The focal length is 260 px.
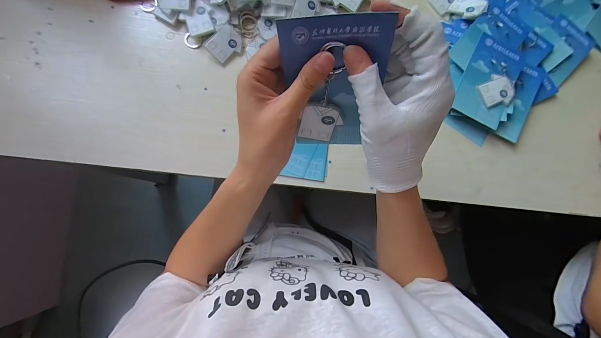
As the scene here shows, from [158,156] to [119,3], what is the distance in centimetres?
25.2

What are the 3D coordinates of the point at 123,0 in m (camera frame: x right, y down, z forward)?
(-0.272, -0.259, 0.399)

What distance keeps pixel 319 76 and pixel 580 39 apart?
57.4 cm

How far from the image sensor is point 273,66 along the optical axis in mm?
206

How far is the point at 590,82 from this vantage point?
1.502 feet

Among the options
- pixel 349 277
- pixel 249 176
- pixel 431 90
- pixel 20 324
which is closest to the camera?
pixel 431 90

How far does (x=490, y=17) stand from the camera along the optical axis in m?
0.428

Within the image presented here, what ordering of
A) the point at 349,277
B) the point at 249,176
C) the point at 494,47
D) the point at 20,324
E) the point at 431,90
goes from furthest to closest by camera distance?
1. the point at 20,324
2. the point at 494,47
3. the point at 349,277
4. the point at 249,176
5. the point at 431,90

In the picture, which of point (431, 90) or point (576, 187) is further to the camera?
point (576, 187)

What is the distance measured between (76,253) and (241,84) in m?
1.270

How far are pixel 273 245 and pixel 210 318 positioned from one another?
0.247 metres

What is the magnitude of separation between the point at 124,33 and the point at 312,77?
1.206 feet

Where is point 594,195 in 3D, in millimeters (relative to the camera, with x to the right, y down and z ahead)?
(478, 43, 423)

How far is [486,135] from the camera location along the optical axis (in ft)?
1.371

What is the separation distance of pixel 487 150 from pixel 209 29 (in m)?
0.471

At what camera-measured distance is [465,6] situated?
1.437 ft

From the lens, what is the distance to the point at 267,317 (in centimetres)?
22.9

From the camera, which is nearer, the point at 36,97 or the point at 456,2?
the point at 36,97

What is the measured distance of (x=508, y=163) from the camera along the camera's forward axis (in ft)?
1.369

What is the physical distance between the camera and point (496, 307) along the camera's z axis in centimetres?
59.5

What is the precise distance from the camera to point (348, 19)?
0.570 feet

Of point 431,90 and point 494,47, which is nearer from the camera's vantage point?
point 431,90

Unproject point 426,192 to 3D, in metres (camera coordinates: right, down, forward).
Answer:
(0.201, 0.037, 0.414)
